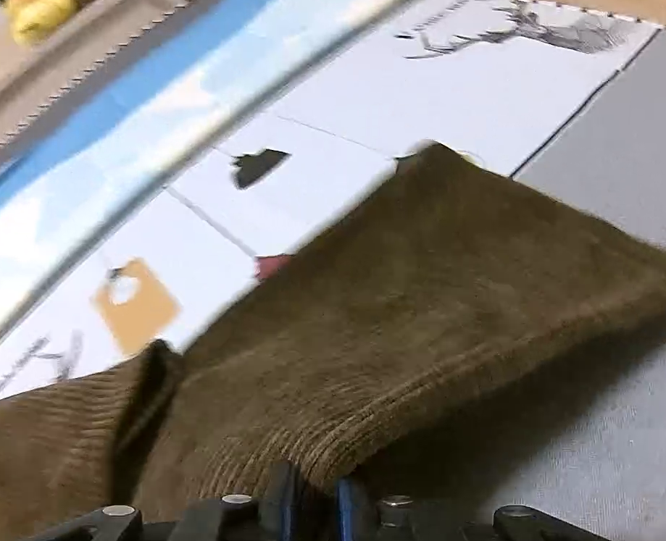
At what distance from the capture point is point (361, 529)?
0.090 m

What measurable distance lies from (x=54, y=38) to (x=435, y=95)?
3.307ft

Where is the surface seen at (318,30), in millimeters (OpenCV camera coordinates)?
(-17, -308, 650)

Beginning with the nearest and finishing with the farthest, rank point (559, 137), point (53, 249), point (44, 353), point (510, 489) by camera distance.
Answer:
point (510, 489) → point (559, 137) → point (44, 353) → point (53, 249)

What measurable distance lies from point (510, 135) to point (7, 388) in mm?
476

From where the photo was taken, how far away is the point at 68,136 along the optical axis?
83.0cm

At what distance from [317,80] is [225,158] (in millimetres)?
134

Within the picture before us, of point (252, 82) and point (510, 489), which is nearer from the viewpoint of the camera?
point (510, 489)

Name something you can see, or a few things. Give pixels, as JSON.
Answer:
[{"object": "brown pants", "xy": [433, 311]}]

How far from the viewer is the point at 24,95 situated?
3.484 feet

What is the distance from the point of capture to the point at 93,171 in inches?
26.01

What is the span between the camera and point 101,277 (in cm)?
47.3

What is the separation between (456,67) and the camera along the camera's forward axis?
47.2 cm

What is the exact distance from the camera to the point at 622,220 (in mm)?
289

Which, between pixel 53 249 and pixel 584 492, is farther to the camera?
pixel 53 249

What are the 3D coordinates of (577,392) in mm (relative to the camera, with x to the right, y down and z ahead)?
(107, 50, 215)

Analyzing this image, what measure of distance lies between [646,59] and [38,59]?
117.7 cm

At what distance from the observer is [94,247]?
52.1 centimetres
